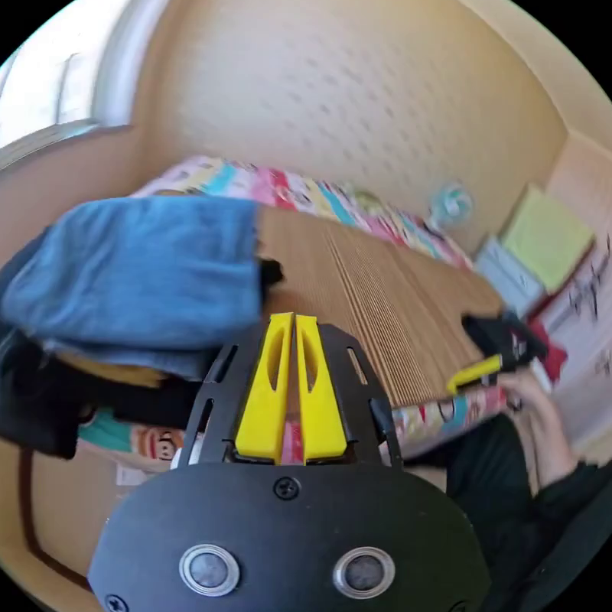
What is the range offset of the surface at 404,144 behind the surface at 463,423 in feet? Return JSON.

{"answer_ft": 2.7}

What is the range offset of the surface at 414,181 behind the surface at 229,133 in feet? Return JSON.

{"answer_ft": 1.0}

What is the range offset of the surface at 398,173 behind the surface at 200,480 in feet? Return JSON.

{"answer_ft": 4.7}

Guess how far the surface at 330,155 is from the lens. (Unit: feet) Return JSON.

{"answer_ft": 4.5}

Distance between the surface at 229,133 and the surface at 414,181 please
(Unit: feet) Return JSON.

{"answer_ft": 4.8}

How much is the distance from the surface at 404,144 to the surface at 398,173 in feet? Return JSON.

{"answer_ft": 0.8}

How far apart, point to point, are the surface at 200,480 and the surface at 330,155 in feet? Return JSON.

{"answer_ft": 5.8}

